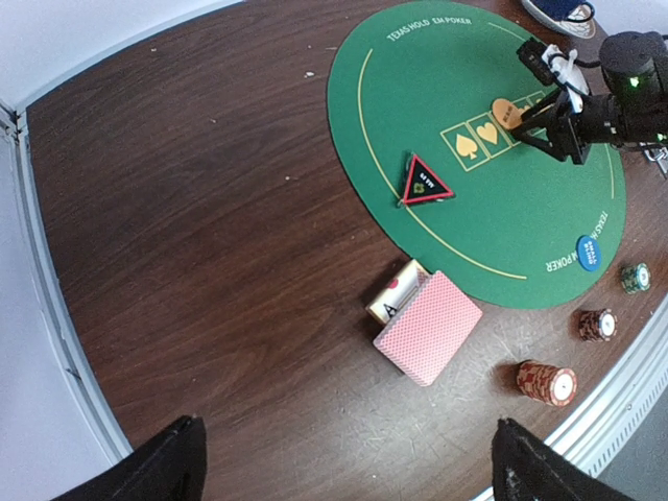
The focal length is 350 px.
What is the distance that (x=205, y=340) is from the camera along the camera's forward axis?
1.018 ft

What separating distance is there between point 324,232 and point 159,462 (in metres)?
0.291

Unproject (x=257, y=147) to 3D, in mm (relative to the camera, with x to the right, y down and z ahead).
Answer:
(-91, -120, 352)

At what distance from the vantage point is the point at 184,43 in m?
0.364

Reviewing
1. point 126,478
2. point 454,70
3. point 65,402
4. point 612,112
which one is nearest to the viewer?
point 126,478

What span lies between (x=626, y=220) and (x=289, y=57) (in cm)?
54.5

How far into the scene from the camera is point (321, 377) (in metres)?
0.321

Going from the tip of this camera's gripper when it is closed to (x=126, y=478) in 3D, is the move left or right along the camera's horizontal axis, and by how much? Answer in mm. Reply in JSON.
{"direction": "left", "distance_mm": 48}

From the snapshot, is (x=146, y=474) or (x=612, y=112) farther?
(x=612, y=112)

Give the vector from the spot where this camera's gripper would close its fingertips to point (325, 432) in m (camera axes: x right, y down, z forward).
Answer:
(-0.018, 0.112, 0.219)

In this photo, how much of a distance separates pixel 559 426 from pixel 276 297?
376 mm

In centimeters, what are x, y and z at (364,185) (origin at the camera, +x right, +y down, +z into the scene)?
(2.3, -7.9, 36.0)

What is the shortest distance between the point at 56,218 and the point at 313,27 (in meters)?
0.395

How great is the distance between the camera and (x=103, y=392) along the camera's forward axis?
0.927ft

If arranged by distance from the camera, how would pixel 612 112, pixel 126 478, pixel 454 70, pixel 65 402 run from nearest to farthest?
pixel 126 478 < pixel 612 112 < pixel 65 402 < pixel 454 70

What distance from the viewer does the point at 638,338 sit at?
0.392 m

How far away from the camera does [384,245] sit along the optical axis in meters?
0.354

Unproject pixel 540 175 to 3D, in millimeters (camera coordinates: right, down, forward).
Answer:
(258, -112, 403)

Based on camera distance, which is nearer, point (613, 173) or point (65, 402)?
point (65, 402)

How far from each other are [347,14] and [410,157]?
0.244 m

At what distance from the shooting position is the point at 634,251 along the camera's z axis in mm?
418

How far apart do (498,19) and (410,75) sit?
0.255 meters

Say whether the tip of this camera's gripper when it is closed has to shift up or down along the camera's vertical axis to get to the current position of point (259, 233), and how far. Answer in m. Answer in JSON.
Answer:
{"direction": "up", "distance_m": 0.080}

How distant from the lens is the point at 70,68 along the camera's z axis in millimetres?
335

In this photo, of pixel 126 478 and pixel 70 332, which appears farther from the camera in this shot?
pixel 70 332

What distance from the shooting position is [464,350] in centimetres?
34.7

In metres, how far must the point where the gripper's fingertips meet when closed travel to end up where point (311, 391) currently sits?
0.237
